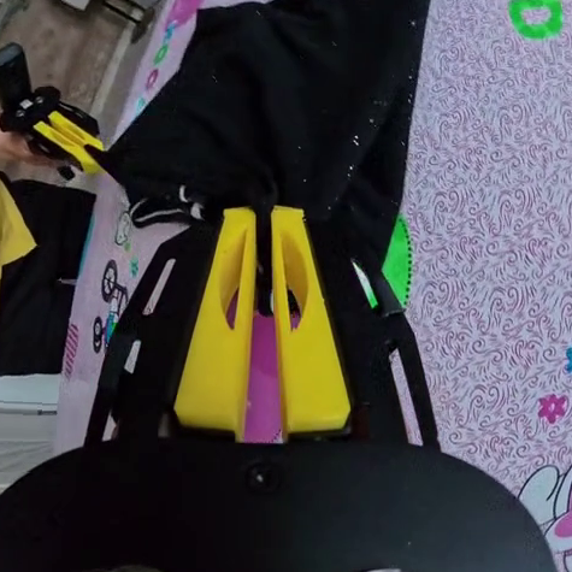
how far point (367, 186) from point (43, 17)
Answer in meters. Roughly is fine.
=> 2.98 meters
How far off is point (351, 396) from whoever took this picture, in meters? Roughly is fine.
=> 0.07 meters
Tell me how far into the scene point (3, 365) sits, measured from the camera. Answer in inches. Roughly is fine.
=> 17 inches
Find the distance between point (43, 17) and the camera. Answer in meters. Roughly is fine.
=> 1.61 meters
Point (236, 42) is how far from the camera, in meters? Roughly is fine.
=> 0.26 meters
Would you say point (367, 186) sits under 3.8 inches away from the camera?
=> Nope
